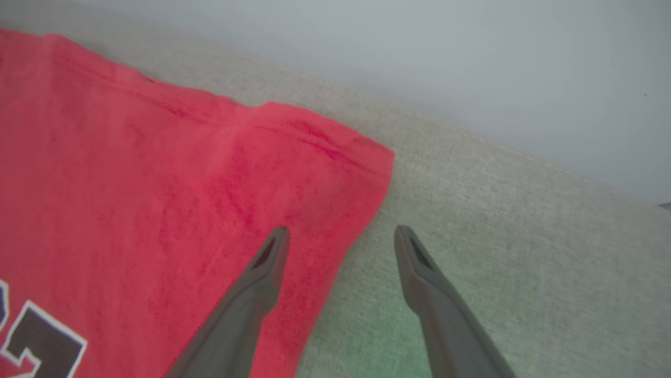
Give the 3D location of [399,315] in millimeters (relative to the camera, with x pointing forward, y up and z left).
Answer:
(140, -69, -35)

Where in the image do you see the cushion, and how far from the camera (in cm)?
(498, 210), 15.3 cm

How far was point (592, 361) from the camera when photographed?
138 millimetres

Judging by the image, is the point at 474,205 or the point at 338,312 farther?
the point at 474,205

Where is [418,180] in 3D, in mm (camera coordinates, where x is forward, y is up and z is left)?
(154, 5, -50)

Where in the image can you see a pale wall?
[472,63]

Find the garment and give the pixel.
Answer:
(157, 184)

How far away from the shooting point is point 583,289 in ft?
0.477

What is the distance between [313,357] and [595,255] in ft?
0.568

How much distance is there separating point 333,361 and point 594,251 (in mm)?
165

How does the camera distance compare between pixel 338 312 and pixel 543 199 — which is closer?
pixel 338 312

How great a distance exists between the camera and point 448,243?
14.7 cm

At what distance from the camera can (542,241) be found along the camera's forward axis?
0.148 meters

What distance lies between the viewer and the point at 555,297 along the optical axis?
14.3 centimetres

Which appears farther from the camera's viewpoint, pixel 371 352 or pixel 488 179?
pixel 488 179

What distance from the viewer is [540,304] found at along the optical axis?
0.143 m

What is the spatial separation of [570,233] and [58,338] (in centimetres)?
29.7

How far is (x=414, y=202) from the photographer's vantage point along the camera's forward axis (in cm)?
15.1

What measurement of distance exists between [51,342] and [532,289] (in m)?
0.268

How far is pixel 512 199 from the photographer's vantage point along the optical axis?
155 mm
